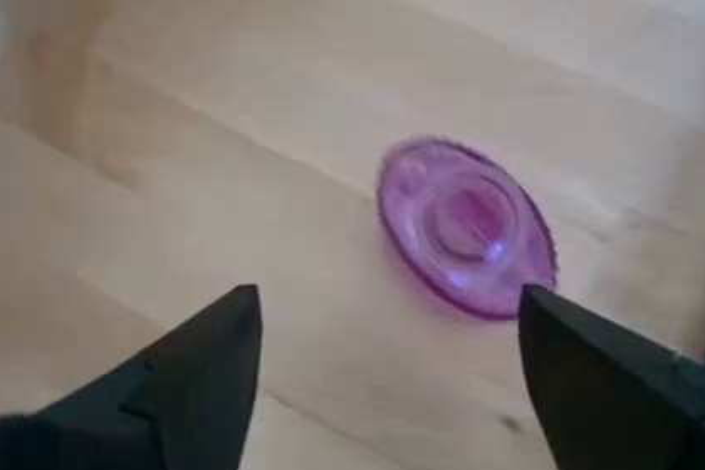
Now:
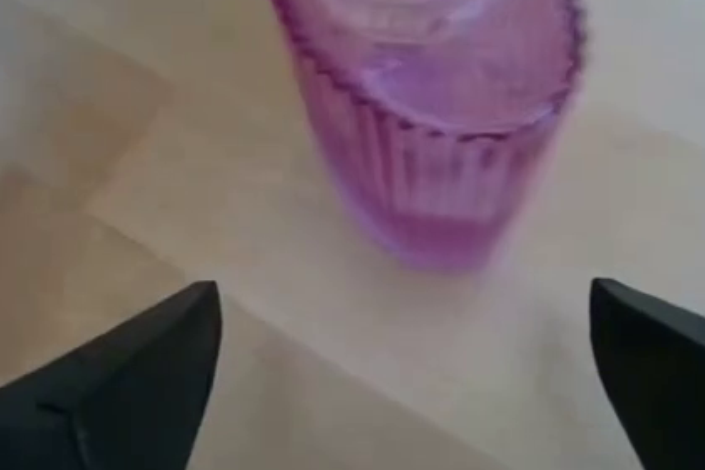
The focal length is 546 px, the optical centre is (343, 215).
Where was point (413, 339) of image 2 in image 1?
[271, 111]
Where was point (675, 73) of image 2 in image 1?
out of view
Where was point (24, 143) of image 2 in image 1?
[46, 18]
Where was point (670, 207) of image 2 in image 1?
[406, 37]
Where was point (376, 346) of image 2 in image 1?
[252, 115]
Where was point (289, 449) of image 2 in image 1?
[210, 165]
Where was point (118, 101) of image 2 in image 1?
out of view
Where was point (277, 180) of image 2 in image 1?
[198, 32]
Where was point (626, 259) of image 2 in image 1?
[380, 65]
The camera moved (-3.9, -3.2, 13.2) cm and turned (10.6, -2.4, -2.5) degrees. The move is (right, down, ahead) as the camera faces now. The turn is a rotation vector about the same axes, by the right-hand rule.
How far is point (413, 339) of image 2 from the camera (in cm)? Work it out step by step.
In image 1: (271, 111)
Lens distortion: small
Without the rotation = (271, 111) rotated by (-10.6, 2.4, 2.5) degrees = (298, 211)
Shift in y = 211 - 339 = -128 px
Pixels from centre = 211 - 215 = -4 px
Depth = (focal length * move down - pixels from centre * move ahead) / shift = (546 * (-3.2) - (-4) * 13.2) / (-128) = (-1747.2 - (-52.8)) / (-128) = -1694.4 / (-128) = 13.2 cm
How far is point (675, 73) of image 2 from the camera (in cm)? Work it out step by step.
In image 1: out of view, so can't triangulate
Depth: about 15.0 cm
